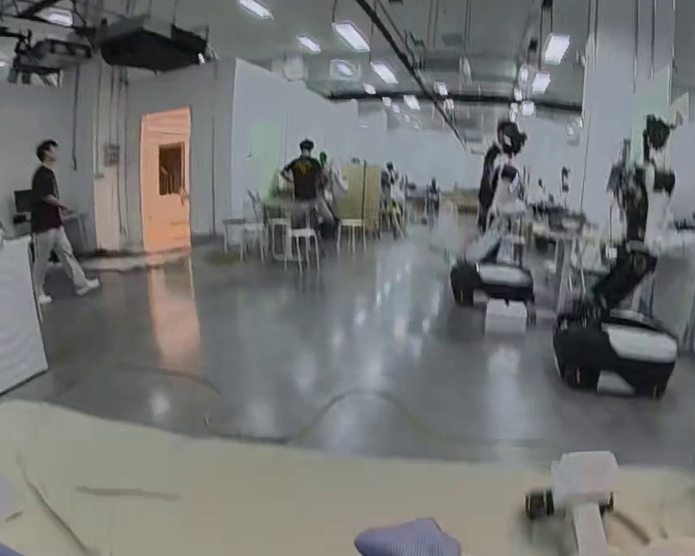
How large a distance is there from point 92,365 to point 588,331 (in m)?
3.042

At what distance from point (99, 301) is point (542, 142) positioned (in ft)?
19.230

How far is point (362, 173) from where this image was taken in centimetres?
649.9

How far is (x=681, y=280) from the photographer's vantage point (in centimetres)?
293.4

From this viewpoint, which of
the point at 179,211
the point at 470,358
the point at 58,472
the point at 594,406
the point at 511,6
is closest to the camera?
the point at 58,472

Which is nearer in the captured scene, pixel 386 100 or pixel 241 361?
pixel 241 361

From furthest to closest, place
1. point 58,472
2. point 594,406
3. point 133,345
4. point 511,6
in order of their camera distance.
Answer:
point 511,6 → point 133,345 → point 594,406 → point 58,472

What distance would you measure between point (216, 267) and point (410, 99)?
3818 mm

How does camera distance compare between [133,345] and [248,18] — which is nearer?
[133,345]

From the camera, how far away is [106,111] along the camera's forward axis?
6.846 metres

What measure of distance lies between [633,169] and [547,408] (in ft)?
4.397

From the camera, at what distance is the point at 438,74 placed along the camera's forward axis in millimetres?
6878

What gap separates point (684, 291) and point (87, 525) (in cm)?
373.5

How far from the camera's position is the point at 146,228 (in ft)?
23.750

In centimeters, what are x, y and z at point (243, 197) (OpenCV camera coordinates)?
(-163.3, -127.1, 713.4)

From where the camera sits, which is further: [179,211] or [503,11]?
[179,211]

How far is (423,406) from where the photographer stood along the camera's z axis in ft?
6.960

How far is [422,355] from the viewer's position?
2.782 meters

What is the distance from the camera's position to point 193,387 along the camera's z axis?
94.33 inches

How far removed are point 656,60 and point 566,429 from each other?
5122 millimetres

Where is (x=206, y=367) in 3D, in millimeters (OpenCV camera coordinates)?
(-861, 504, 2686)

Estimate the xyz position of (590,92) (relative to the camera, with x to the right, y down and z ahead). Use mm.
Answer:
(2803, -2408, 4867)

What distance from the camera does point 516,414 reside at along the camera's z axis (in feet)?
6.558
